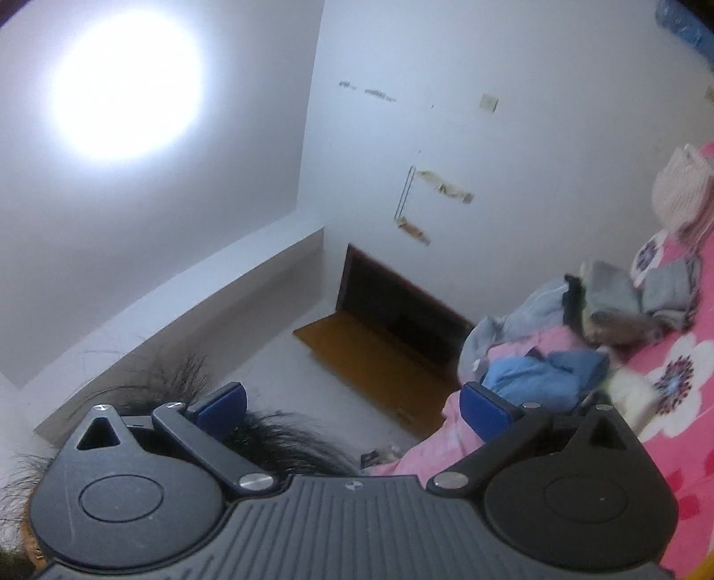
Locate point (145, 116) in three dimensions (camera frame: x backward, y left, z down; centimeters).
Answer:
(-129.1, 109.6, -100.4)

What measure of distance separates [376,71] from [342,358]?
2169 mm

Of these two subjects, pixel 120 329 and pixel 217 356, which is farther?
pixel 217 356

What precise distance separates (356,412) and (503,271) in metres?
1.634

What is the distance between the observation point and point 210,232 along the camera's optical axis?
223.1 centimetres

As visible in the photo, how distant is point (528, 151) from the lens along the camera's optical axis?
1.499 metres

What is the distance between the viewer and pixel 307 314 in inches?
129.27

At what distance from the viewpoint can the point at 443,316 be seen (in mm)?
2559

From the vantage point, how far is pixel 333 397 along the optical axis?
2.777 meters

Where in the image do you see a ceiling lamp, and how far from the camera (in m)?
(125, 84), 1.073 m

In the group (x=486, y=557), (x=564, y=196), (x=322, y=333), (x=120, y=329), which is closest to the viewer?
(x=486, y=557)

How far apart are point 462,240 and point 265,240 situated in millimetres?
1528

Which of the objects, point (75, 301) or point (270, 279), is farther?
point (270, 279)

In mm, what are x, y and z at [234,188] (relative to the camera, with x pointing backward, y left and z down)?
(-2158, 845, -841)

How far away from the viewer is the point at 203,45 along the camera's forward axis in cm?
125.1

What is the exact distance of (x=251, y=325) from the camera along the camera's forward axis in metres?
2.955

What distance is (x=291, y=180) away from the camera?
259.7 cm

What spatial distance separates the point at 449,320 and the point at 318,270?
4.357 ft
